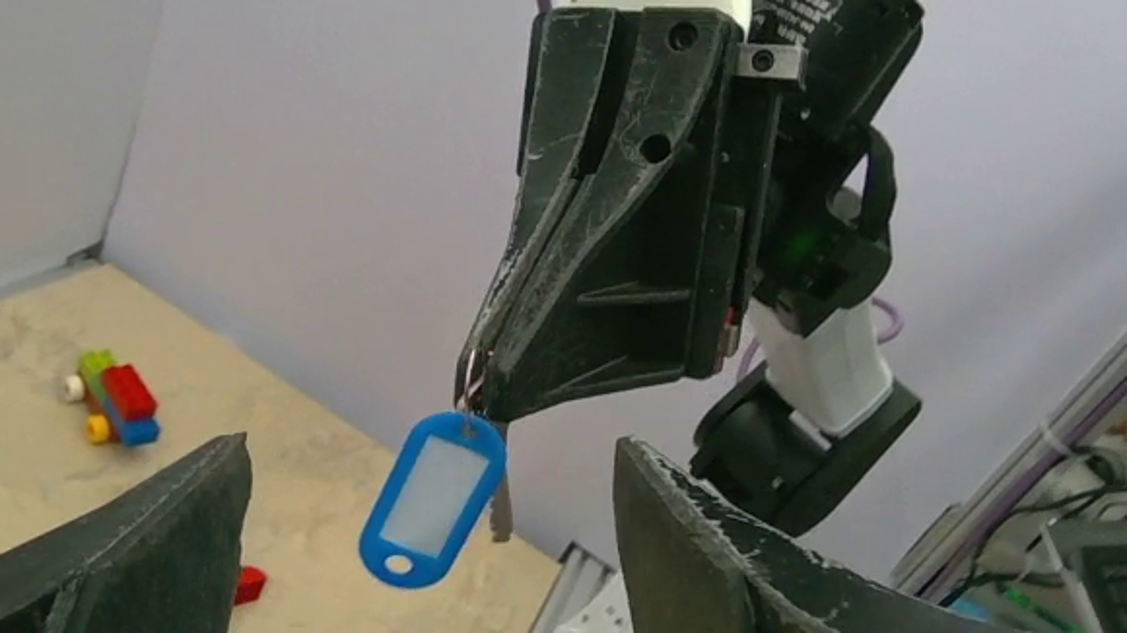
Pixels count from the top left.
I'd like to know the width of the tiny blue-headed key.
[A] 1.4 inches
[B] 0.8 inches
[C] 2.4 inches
B
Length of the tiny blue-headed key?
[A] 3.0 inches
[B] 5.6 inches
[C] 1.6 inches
C
